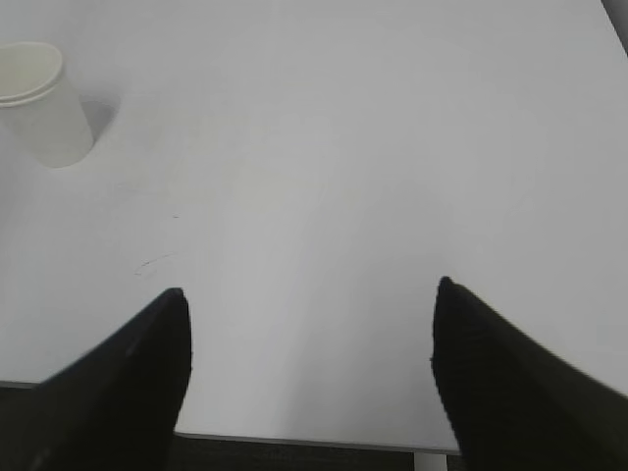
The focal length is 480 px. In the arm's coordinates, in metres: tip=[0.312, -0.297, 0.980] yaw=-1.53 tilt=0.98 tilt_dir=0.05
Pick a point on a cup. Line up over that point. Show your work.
Cup: pixel (40, 104)
Spot straight below the gripper: (313, 441)
Gap right in the image ≈ -0.213 m
Gap up in the image ≈ 0.243 m
Image right, in the arm's axes = (cos(yaw), sin(yaw)) = (cos(-1.53), sin(-1.53)) = (0.041, -0.999)
Image up, in the arm's axes = (-sin(yaw), cos(yaw)) = (0.999, 0.041)
Move = gap right × image right + gap up × image up = -0.213 × (0.041, -0.999) + 0.243 × (0.999, 0.041) = (0.234, 0.223) m
Target = tip + move = (0.312, -0.297) + (0.234, 0.223) = (0.546, -0.074) m
Length of the move = √(0.234² + 0.223²) = 0.323 m
Already lined up (within 0.02 m)? 0.323 ≥ 0.02, so no
